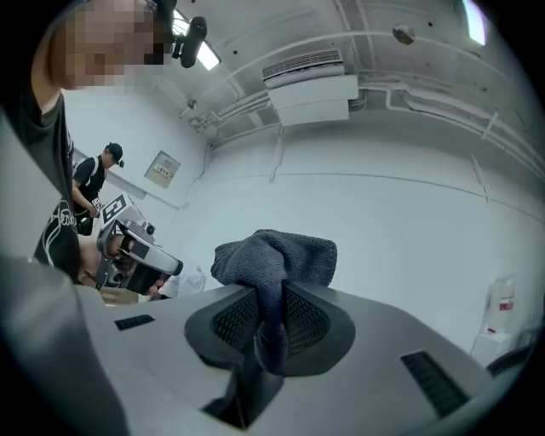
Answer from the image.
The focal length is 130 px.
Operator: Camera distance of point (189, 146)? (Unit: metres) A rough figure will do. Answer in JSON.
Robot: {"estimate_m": 2.08}
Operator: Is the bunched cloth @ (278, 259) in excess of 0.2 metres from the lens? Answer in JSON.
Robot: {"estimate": false}
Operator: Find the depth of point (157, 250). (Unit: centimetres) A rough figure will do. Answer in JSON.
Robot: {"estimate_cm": 14}
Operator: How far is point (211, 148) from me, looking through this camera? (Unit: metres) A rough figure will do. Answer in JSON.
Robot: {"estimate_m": 2.48}
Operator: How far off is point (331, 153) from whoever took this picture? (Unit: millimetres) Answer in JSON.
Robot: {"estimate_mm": 1297}
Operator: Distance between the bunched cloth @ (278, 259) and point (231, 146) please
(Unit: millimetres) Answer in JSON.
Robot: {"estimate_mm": 2745}
